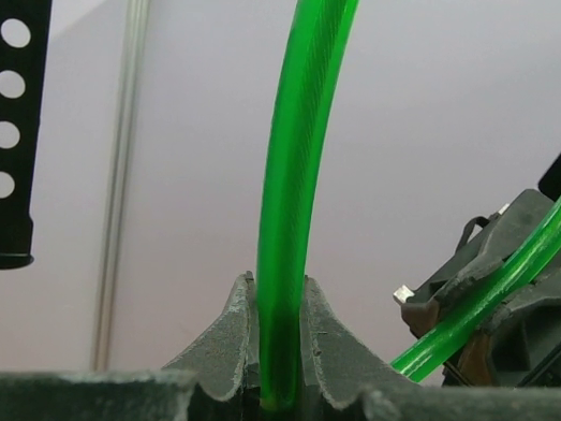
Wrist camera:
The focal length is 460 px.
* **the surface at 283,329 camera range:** 4.3 inches
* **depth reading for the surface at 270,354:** 4.3 inches
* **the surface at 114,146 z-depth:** 38.4 inches
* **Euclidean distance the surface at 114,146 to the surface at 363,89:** 20.5 inches
